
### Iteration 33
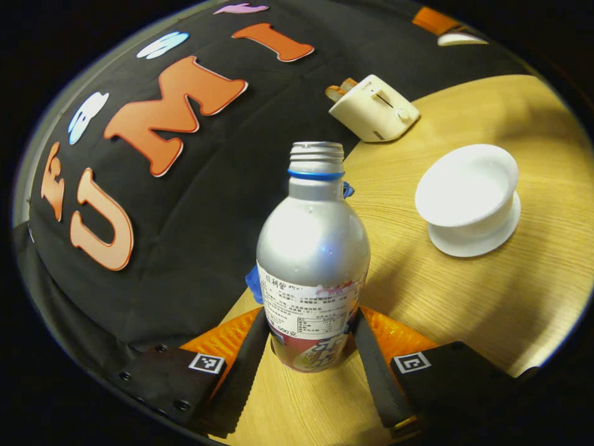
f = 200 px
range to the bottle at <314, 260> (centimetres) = 8
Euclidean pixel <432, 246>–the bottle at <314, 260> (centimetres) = 13
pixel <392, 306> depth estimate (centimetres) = 14
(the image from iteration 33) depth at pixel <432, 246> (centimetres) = 15
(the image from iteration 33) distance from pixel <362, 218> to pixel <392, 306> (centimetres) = 16

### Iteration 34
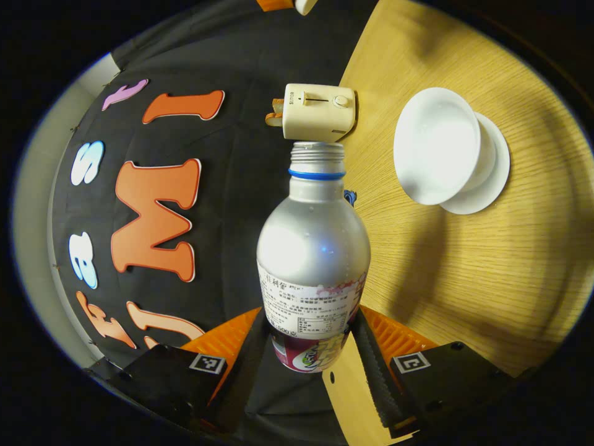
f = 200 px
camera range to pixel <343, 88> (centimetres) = 33
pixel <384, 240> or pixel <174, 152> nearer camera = pixel <384, 240>
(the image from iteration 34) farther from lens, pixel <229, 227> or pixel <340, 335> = pixel <229, 227>
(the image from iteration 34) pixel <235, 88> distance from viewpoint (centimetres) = 43
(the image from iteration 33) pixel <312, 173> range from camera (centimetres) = 8
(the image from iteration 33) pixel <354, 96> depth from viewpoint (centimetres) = 30
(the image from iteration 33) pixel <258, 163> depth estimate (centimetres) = 47
